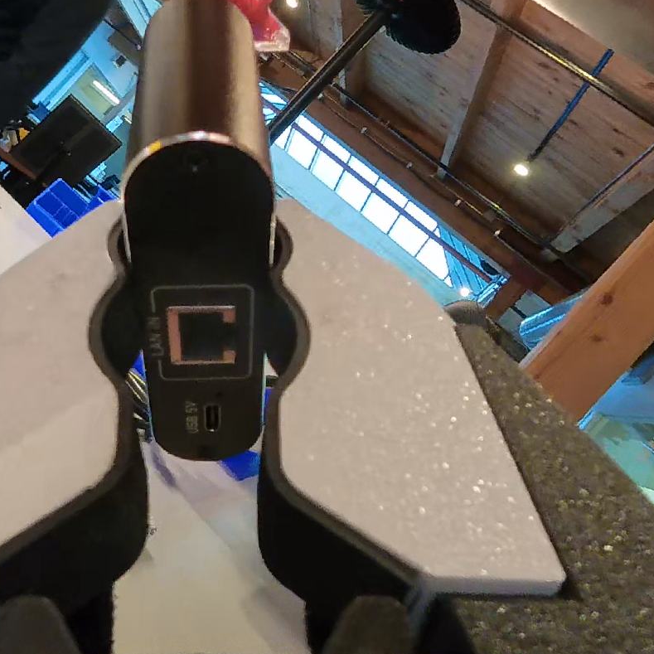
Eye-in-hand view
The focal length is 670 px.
> The spot at (x=560, y=488) vs the spot at (x=173, y=315): is the first one farther from the camera?
nope
> Compute the depth of the spot at (x=642, y=551) in camera coordinates.
roughly 7.5 centimetres
> How far does the spot at (x=173, y=315) sit from the spot at (x=642, y=551)?
roughly 7.2 centimetres
> Depth estimate for the spot at (x=75, y=357), please.
roughly 8.4 centimetres
> Distance of the spot at (x=416, y=600) from the lens?
roughly 6.8 centimetres
> The spot at (x=185, y=159) — depth?
roughly 9.6 centimetres
> What distance is the spot at (x=84, y=559) from the camera at?
roughly 6.9 centimetres
> What's the distance between the spot at (x=84, y=559) and the spot at (x=75, y=357)?
roughly 2.6 centimetres
